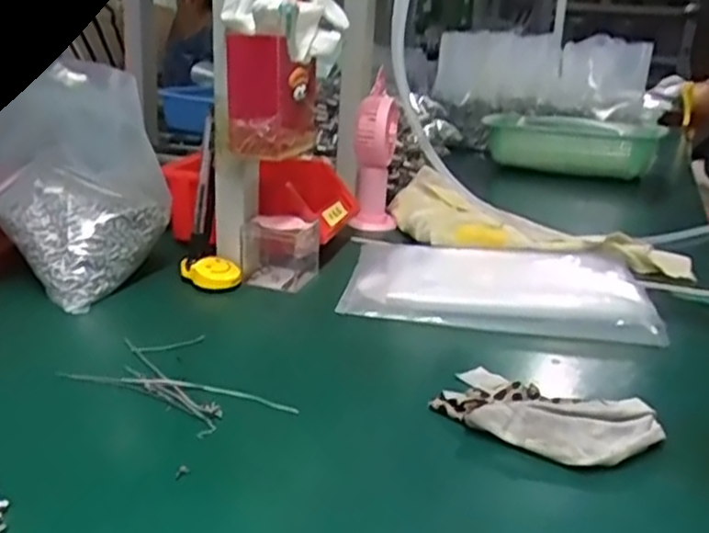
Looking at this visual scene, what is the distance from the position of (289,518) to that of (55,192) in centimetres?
34.2

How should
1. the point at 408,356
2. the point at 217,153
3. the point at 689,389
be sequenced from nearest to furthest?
the point at 689,389 < the point at 408,356 < the point at 217,153

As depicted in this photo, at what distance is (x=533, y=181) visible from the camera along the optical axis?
1260mm

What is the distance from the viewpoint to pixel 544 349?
0.57 metres

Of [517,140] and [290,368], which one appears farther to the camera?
[517,140]

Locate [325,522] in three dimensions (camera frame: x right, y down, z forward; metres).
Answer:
(-0.024, 0.214, 0.603)

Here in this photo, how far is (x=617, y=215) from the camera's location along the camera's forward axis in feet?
3.91

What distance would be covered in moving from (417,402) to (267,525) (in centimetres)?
17.7

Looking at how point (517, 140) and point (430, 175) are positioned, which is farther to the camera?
point (517, 140)

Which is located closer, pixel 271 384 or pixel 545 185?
pixel 271 384

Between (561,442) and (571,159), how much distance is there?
3.020 ft

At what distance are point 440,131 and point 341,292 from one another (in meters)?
0.47

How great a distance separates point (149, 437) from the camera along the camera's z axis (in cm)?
61.2

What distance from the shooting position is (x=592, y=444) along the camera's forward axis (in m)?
0.42

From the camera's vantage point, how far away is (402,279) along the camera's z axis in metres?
0.65

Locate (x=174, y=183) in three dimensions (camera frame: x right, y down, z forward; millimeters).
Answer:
(-183, -84, 732)

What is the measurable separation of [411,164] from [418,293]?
1.192 ft

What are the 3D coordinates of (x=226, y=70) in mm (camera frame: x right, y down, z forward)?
(-107, -164, 602)

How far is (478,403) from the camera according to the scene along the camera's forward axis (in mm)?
453

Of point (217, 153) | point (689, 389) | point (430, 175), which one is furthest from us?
point (430, 175)

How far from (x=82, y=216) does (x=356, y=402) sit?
28.4cm

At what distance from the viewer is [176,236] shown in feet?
2.41

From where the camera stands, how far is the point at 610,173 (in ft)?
4.06
